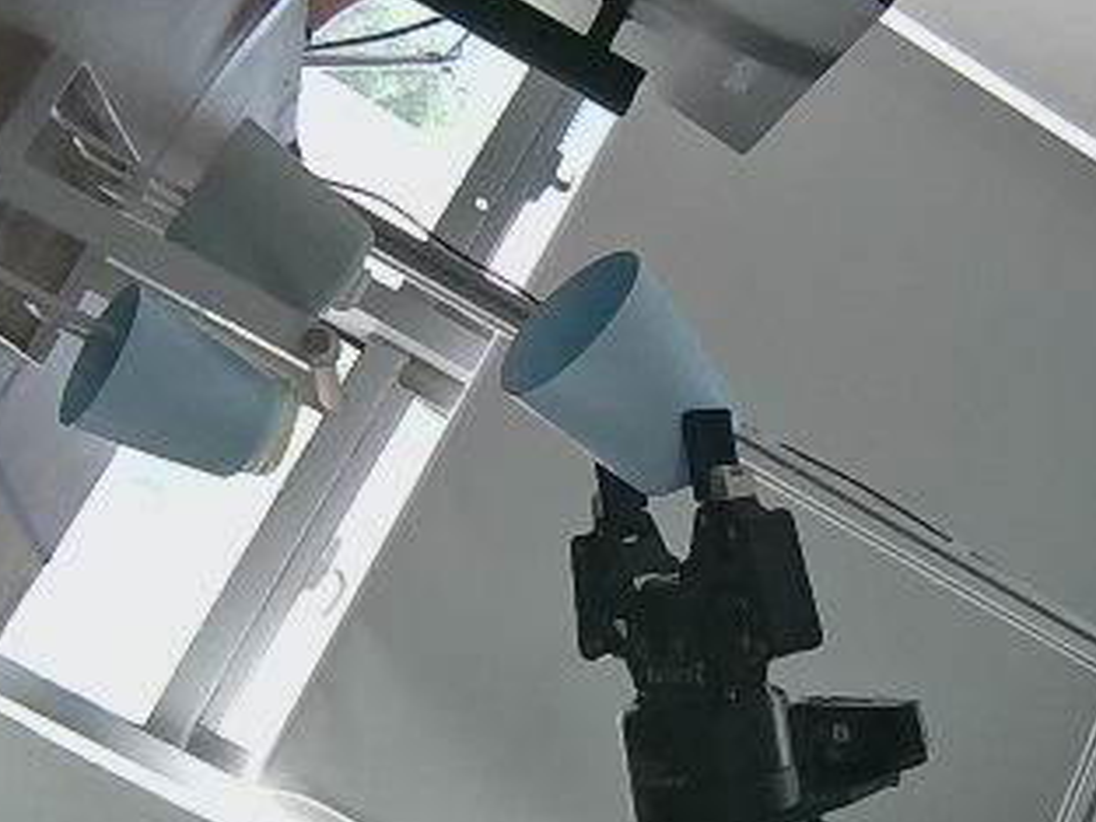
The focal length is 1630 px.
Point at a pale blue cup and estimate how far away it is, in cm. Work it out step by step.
Pixel: (607, 362)
Endpoints: (579, 438), (676, 310)
Apparent span = sqrt((676 - 579)**2 + (438 - 310)**2) = 161 px
Real span ~ 7.0 cm
Distance from the camera = focal length * real span / apparent span = 1630 * 7.0 / 161 = 70.9 cm
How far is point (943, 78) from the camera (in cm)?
295.2
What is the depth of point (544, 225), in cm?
297.8
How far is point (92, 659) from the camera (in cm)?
267.3
